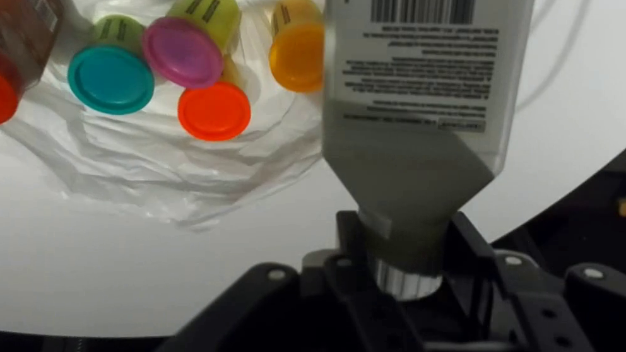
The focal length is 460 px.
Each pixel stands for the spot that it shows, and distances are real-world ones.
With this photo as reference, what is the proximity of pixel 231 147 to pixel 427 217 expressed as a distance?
27.4cm

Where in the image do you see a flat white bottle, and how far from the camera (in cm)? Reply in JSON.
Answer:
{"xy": [417, 62], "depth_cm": 12.7}

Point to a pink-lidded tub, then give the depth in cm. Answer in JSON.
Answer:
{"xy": [187, 50], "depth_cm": 28.5}

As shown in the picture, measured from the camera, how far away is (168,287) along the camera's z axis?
0.598 meters

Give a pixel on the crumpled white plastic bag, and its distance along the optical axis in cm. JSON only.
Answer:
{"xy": [120, 165], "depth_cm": 36.1}

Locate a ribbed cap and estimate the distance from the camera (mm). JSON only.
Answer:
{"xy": [408, 284], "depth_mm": 156}

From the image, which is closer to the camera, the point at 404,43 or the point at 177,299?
the point at 404,43

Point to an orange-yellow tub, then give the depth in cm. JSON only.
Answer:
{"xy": [297, 43], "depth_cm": 29.9}

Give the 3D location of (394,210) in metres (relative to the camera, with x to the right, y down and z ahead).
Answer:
(0.026, 0.011, 0.144)

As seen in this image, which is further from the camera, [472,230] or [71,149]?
[71,149]

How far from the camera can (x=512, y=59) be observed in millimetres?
123

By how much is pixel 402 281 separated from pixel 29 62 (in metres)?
0.225

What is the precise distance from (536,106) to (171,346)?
462 millimetres

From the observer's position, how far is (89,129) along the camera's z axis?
34.9 centimetres

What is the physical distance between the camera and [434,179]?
0.138m

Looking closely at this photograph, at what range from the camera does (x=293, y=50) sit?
0.996ft

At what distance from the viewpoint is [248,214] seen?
1.674 feet

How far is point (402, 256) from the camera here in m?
0.151

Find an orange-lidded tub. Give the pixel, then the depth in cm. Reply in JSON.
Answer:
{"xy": [215, 111], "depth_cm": 33.3}

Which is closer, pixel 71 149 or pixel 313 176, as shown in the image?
pixel 71 149

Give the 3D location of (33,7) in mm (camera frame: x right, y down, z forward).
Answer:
(-159, -95, 265)

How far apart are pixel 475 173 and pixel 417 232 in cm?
2.6

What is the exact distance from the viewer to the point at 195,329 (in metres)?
0.098
